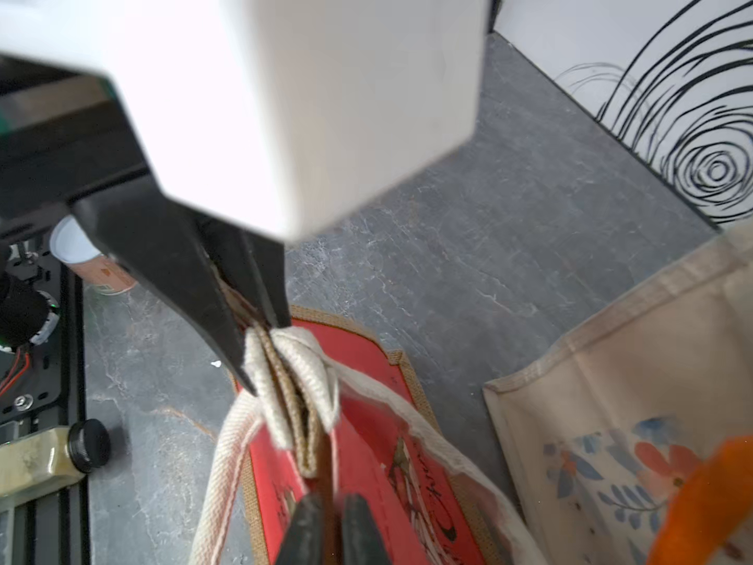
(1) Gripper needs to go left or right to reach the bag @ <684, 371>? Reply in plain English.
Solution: Confirmed: right.
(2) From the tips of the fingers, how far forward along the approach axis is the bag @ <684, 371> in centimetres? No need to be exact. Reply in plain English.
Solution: I'd say 8 centimetres.
